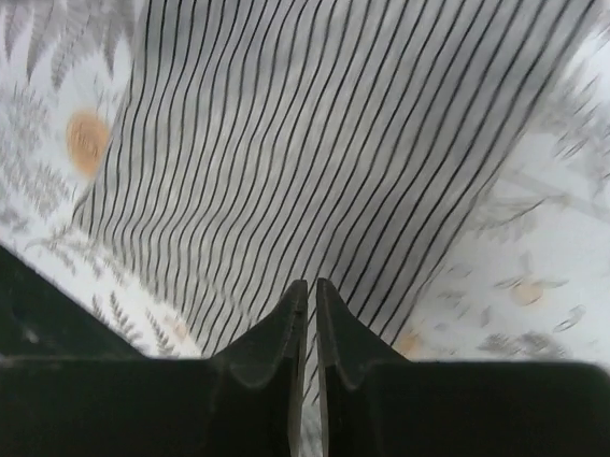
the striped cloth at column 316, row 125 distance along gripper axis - 2.6 inches
